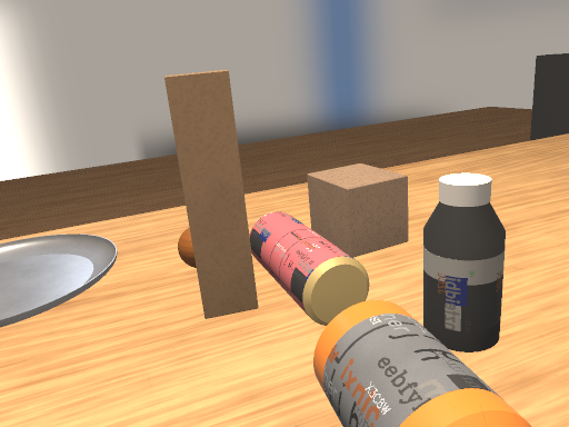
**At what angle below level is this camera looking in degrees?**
18°.

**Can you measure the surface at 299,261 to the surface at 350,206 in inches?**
4.5 in.

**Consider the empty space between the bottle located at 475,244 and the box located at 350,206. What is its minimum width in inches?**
4.8 in.

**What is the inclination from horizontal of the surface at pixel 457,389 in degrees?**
6°.

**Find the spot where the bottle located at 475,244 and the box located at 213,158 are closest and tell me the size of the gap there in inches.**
5.0 in.

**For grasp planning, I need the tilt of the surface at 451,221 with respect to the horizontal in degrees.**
62°.

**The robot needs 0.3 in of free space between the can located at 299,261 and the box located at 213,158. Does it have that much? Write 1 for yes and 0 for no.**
1

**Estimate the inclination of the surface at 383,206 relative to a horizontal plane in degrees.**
90°.

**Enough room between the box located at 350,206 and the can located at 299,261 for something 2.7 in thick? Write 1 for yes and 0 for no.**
0

